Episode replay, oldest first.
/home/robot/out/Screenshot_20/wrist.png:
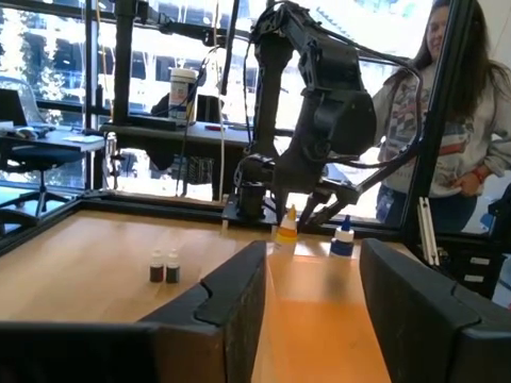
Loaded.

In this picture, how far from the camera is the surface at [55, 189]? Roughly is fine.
302 centimetres.
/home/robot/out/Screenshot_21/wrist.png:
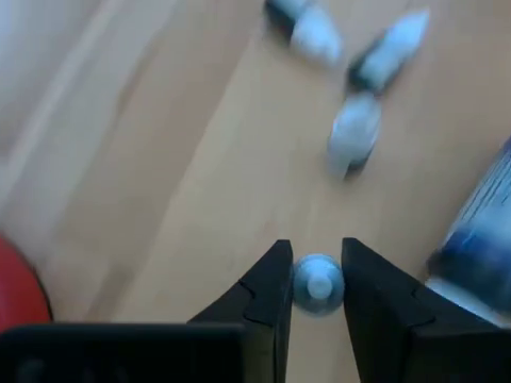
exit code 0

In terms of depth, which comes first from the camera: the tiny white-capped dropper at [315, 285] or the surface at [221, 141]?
The tiny white-capped dropper at [315, 285].
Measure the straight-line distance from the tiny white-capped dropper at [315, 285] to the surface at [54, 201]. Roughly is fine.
14 centimetres.
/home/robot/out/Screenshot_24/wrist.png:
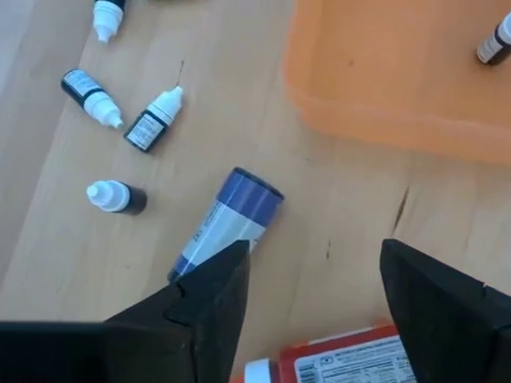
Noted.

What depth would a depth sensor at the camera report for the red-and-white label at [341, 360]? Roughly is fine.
17 centimetres.
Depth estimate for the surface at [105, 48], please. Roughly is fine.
25 centimetres.
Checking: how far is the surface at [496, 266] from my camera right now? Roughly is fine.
20 centimetres.
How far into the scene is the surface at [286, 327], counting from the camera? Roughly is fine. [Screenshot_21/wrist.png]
8 centimetres.
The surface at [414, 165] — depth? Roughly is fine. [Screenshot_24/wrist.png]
21 centimetres.
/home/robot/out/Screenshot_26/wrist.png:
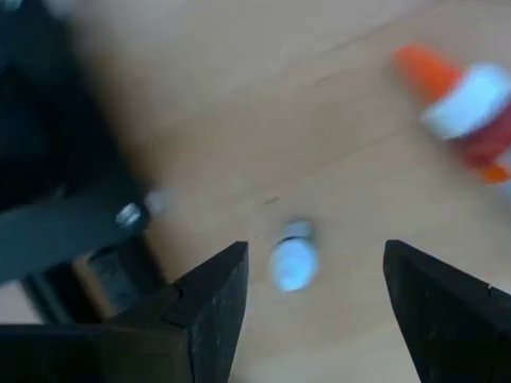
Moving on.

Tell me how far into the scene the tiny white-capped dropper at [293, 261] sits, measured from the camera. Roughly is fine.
15 centimetres.
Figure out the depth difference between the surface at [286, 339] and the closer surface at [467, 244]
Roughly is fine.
3 centimetres.
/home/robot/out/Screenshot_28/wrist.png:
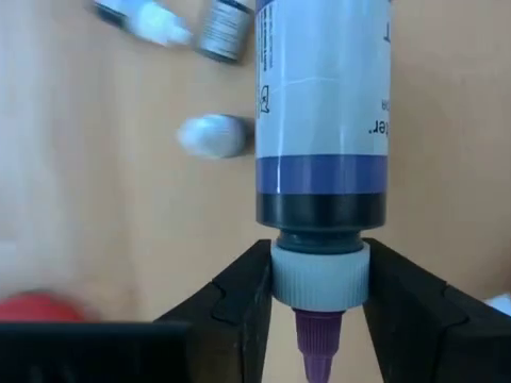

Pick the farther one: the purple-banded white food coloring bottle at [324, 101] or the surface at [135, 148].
The surface at [135, 148].
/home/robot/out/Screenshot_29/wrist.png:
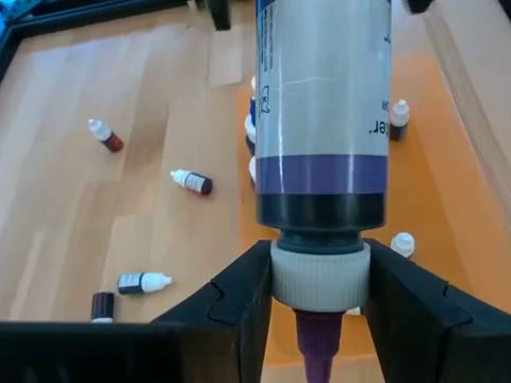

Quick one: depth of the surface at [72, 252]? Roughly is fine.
37 centimetres.
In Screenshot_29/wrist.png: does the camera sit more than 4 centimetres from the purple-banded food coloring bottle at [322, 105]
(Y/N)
Y.
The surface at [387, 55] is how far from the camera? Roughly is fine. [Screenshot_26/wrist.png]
15 centimetres.
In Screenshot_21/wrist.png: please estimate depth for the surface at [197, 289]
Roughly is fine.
15 centimetres.
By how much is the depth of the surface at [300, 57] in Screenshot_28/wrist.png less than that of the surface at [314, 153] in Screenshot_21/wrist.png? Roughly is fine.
8 centimetres.
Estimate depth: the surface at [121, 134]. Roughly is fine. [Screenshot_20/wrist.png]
106 centimetres.
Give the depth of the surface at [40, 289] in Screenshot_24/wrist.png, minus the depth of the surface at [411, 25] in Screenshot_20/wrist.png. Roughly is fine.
-280 centimetres.
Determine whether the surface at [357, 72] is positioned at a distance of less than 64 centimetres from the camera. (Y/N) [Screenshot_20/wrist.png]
Y.
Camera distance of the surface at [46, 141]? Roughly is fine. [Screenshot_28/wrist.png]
20 centimetres.
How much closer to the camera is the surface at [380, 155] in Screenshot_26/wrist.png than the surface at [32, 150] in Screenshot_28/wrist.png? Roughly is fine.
5 centimetres.
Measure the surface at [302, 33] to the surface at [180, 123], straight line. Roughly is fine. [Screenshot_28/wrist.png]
11 centimetres.
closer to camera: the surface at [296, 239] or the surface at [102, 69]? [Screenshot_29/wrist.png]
The surface at [296, 239].
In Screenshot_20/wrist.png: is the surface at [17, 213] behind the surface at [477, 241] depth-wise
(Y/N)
N.
